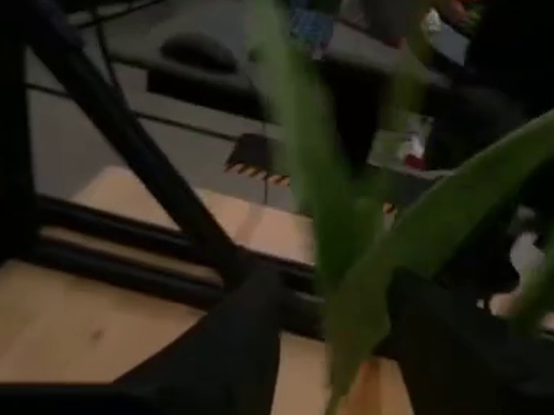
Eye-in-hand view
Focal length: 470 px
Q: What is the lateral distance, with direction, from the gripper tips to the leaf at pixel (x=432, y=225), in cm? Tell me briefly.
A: Measured left/right from the fingertips, the leaf at pixel (x=432, y=225) sits 2.9cm right.
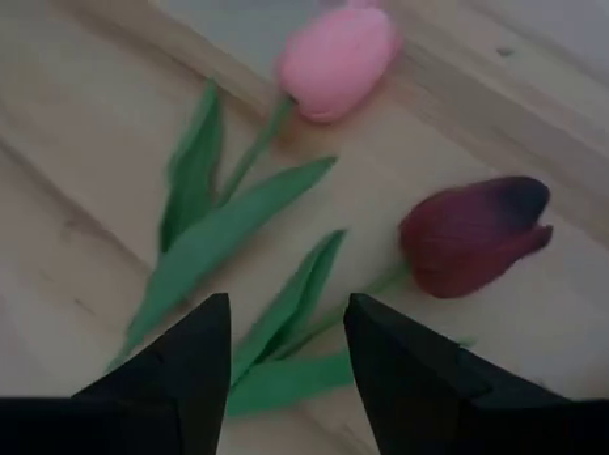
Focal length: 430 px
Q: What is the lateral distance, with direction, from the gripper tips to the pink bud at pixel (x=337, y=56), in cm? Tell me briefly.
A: Measured left/right from the fingertips, the pink bud at pixel (x=337, y=56) sits 2.0cm right.
